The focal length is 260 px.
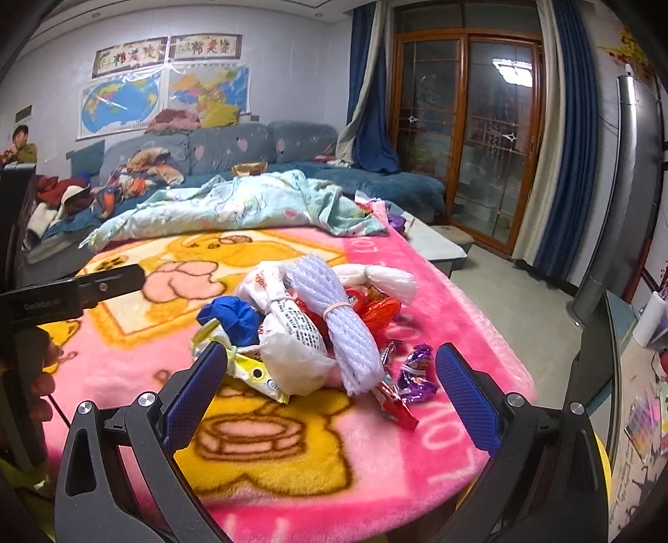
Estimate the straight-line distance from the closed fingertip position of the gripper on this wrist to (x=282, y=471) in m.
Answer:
0.128

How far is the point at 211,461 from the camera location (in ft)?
0.502

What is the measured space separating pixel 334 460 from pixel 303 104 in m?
3.613

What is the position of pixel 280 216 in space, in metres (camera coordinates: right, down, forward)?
(-0.122, -0.137, 0.595)

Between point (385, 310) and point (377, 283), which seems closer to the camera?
point (385, 310)

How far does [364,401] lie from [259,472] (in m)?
0.119

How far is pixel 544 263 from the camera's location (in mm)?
1485

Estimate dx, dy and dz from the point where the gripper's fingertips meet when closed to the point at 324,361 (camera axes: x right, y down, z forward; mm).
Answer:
(-8, 39, 85)

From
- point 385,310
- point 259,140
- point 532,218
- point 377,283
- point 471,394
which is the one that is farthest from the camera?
point 259,140

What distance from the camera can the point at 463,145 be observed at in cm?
206.1

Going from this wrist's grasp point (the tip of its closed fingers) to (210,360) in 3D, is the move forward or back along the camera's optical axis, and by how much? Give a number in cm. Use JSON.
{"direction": "back", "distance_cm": 3.5}

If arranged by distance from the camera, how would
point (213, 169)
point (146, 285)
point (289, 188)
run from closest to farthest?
point (146, 285) < point (289, 188) < point (213, 169)

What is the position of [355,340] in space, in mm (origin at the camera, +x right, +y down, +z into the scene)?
(19, 53, 202)

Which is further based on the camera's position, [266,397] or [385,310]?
[385,310]

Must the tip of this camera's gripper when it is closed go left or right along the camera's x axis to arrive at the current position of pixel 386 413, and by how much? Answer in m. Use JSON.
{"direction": "right", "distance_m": 0.050}

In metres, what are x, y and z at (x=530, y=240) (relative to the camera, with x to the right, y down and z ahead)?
(1.573, -0.270, 1.572)

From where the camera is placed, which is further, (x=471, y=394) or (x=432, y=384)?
(x=432, y=384)

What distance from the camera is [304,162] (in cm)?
267.2

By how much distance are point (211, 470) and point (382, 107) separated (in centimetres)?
297.9

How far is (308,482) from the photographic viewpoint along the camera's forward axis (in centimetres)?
15.2

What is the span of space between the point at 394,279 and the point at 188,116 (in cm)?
286.3

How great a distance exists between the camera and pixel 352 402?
22.3cm

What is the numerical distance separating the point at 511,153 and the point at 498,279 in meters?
1.218

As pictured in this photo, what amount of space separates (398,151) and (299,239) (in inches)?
103.73

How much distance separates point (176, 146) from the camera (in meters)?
1.887

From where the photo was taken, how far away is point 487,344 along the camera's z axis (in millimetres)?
291

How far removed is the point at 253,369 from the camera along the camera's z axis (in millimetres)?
222
